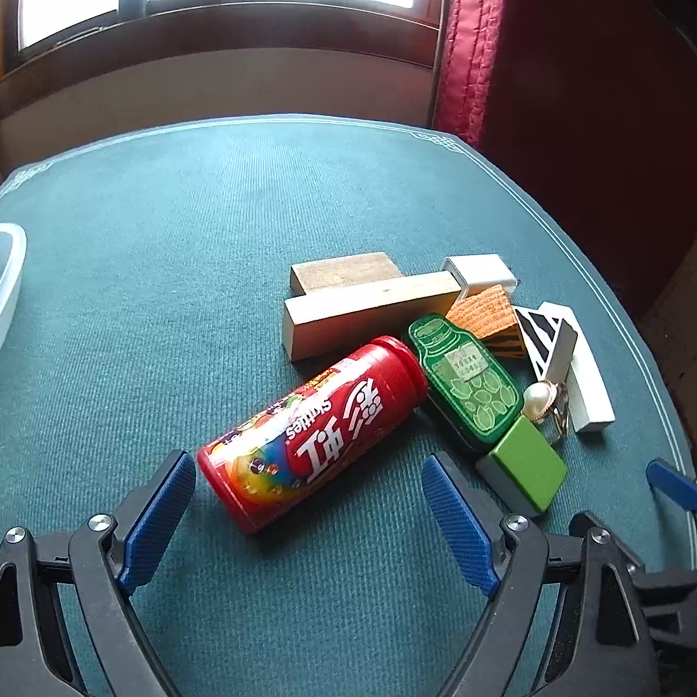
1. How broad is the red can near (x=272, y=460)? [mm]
About 33 millimeters across.
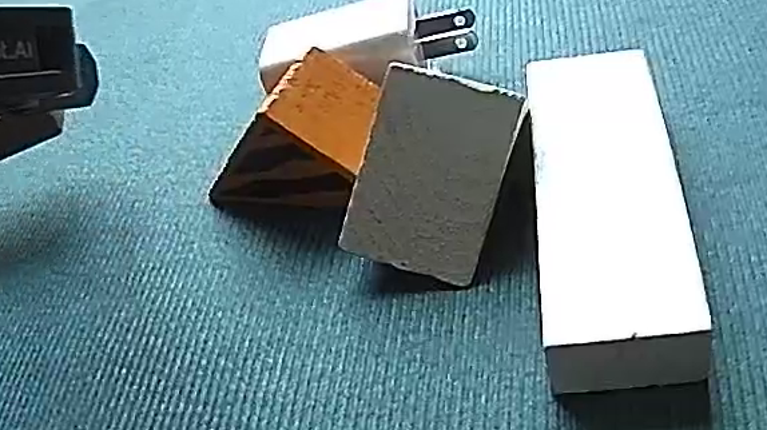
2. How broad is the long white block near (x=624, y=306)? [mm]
About 29 millimeters across.
